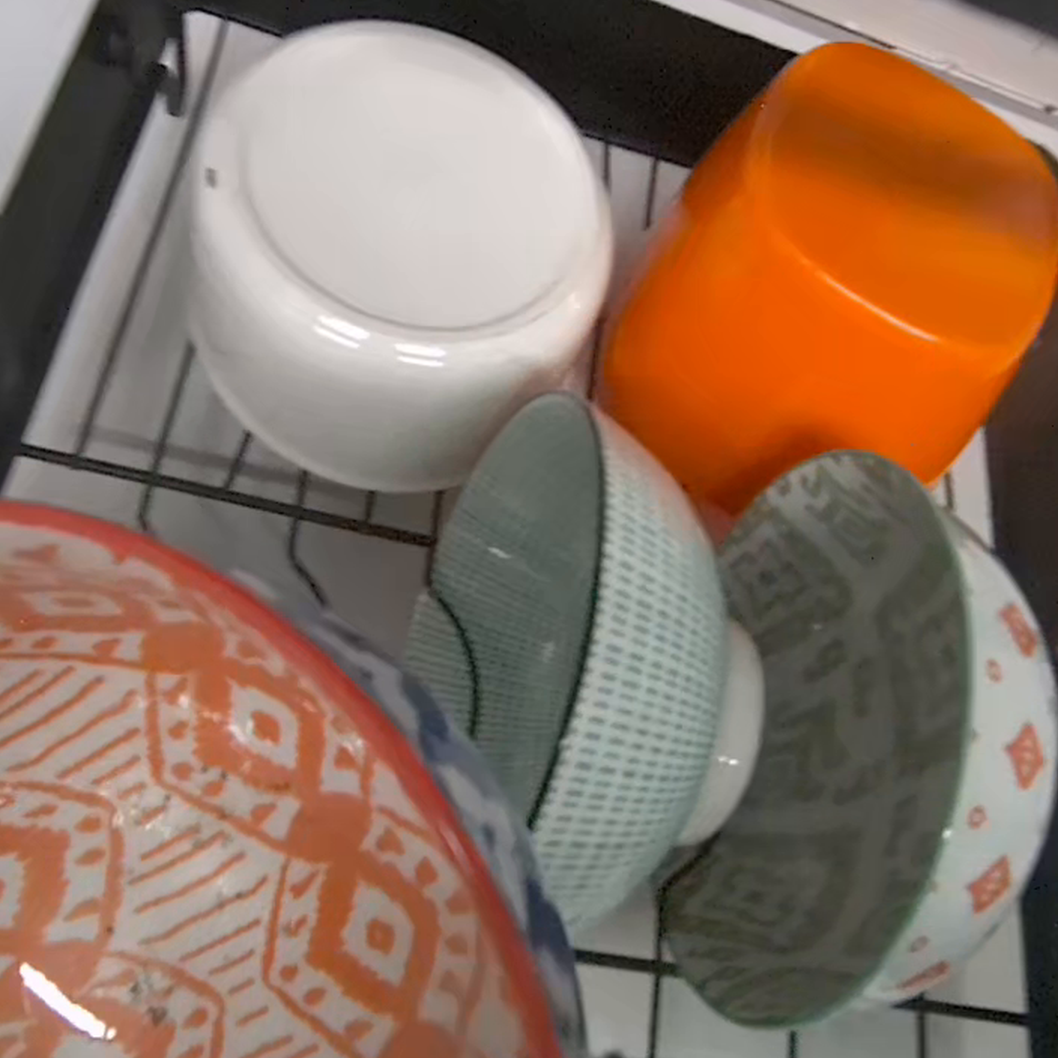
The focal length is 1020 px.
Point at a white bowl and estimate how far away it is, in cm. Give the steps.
Pixel: (395, 248)
Opposite edges: (190, 258), (613, 258)
Span in the image = 613 - 190 = 423 px
True span ~ 9.8 cm
Distance = focal length * true span / span in the image = 1020 * 9.8 / 423 = 23.6 cm
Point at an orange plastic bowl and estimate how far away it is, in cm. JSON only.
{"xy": [834, 278], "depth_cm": 23.3}
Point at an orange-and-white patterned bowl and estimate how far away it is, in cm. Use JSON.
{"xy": [68, 950], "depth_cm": 14.2}
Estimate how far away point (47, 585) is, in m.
0.115
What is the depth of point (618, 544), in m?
0.171
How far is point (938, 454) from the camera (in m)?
0.264
